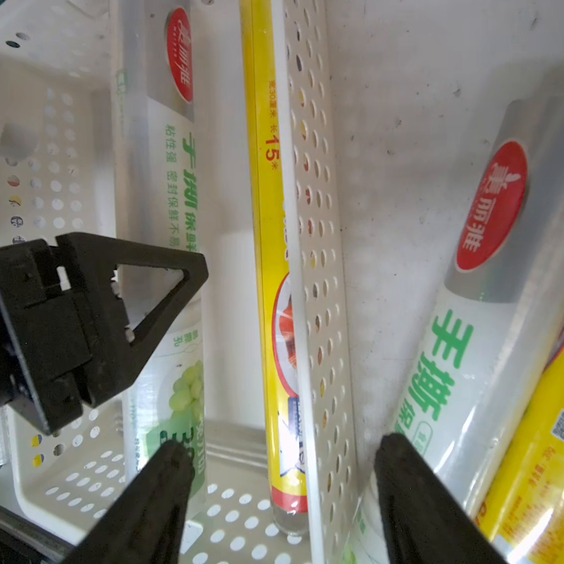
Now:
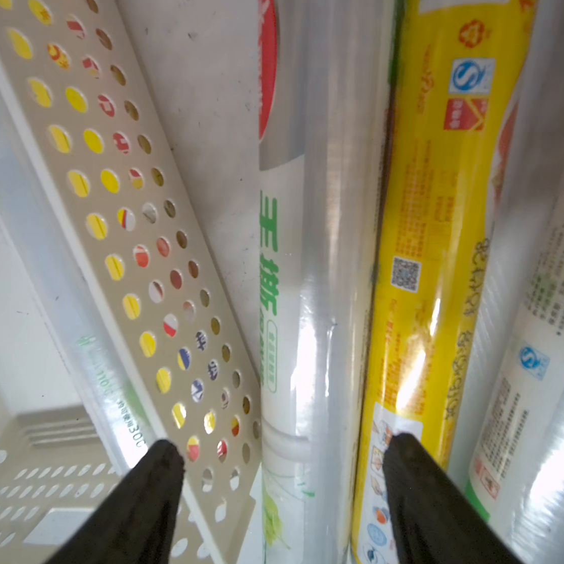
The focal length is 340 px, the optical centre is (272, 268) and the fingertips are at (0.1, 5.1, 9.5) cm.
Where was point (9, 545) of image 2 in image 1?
[88, 511]
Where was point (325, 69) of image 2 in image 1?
[556, 244]
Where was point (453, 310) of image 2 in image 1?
out of view
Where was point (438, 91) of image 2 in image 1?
out of view
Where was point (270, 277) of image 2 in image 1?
[439, 386]
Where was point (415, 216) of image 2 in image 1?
out of view
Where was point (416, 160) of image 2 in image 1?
out of view
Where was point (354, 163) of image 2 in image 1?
[553, 321]
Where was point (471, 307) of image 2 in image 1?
out of view
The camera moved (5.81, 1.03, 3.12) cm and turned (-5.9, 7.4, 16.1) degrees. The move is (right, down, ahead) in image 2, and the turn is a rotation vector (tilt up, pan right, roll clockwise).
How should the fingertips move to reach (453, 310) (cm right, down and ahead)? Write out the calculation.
Same point in image 1: out of view, so can't triangulate
Depth ≈ 12.4 cm
Right of the camera = (x - centre x) × depth / focal length = (453 - 272) × 12.4 / 340 = 6.6 cm
Down from the camera = (y - centre y) × depth / focal length = (310 - 268) × 12.4 / 340 = 1.5 cm
Offset = (right, down, depth) - fingertips = (6.6, 1.5, 12.4) - (0.1, 5.1, 9.5) = (6.5, -3.6, 2.9) cm
Between the fingers? no
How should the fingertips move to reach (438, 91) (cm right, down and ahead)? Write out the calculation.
Same point in image 1: out of view, so can't triangulate
Depth ≈ 10.6 cm
Right of the camera ≈ 5.2 cm
Down from the camera ≈ -5.1 cm
Offset = (right, down, depth) - fingertips = (5.2, -5.1, 10.6) - (0.1, 5.1, 9.5) = (5.1, -10.2, 1.1) cm
Between the fingers? no
